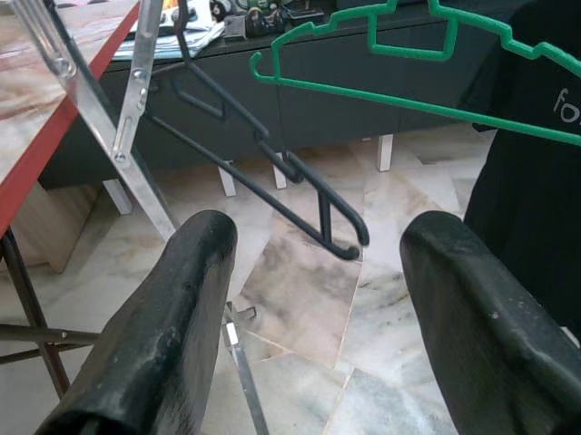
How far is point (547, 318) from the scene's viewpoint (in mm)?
62

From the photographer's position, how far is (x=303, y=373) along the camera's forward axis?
0.84m

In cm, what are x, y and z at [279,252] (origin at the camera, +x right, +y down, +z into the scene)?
(-3.4, 10.0, 111.7)

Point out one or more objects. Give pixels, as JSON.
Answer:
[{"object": "black hanger", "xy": [324, 216]}]

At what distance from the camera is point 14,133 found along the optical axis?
28.2cm

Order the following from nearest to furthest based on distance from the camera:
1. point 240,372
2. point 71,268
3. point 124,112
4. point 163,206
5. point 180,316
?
point 180,316, point 124,112, point 163,206, point 240,372, point 71,268

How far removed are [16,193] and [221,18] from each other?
1.03 meters

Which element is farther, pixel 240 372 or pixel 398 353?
pixel 398 353

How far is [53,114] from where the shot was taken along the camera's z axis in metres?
0.29

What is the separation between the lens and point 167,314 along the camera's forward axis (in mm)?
61

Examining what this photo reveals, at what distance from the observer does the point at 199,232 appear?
0.286ft

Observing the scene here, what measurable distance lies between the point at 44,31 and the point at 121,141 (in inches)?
3.38

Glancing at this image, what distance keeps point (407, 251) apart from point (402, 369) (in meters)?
0.82

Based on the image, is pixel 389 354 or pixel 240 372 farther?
pixel 389 354

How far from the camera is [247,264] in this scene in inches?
43.06

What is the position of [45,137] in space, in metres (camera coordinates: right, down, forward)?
(-0.193, -0.065, 0.287)

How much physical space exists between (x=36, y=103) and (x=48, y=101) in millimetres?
12

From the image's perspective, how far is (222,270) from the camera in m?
0.09
